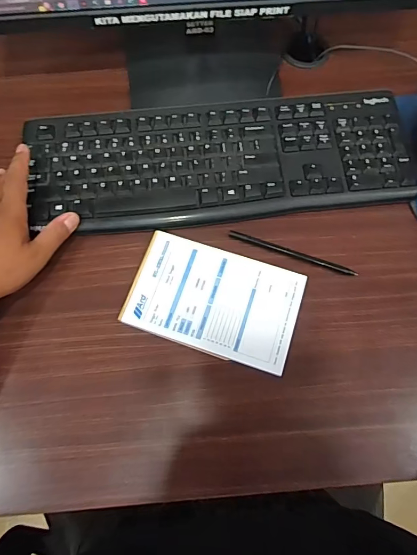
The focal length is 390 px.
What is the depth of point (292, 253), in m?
0.41
